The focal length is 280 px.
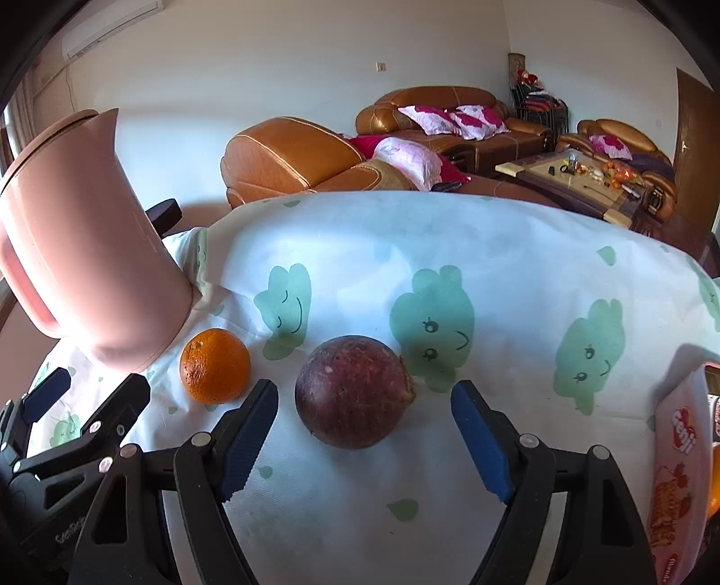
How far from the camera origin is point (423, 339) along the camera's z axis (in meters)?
0.141

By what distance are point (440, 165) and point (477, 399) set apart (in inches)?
47.42

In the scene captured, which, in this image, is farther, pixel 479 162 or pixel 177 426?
pixel 479 162

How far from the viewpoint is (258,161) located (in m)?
0.955

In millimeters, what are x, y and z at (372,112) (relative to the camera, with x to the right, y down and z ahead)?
(77, -1645, 1878)

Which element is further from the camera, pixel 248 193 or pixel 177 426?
pixel 248 193

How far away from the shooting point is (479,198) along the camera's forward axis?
14.4 centimetres

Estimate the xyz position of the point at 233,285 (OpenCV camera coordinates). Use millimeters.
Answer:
(-98, -19, 192)

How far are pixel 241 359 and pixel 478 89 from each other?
3547mm

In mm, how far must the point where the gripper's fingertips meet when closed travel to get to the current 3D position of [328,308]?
55

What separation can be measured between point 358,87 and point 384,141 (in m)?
1.431

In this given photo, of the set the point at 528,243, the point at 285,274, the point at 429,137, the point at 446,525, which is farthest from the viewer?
the point at 429,137

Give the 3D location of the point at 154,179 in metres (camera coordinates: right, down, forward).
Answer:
(-1.482, -0.926, 1.382)

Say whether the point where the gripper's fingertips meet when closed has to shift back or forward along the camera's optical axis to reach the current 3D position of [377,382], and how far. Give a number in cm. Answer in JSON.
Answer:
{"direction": "back", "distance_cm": 2.7}

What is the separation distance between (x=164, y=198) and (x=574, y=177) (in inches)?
104.43

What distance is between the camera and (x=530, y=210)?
0.128m

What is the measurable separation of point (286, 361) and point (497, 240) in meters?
0.139

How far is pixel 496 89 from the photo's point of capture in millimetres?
2382

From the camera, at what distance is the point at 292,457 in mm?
121

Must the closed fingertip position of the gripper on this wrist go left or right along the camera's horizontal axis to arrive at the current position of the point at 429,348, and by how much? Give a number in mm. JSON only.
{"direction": "right", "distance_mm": 34}

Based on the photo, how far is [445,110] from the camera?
6.144 ft

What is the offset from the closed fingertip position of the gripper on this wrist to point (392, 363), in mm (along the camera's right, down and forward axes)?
(11, -15, -19)

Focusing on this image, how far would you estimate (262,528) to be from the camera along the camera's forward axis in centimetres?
9.4

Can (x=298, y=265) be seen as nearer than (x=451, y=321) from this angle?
No

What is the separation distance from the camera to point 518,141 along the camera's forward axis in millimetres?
1887

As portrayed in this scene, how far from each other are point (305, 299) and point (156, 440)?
5.52 inches

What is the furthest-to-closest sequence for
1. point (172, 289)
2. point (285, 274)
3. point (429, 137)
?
1. point (429, 137)
2. point (172, 289)
3. point (285, 274)
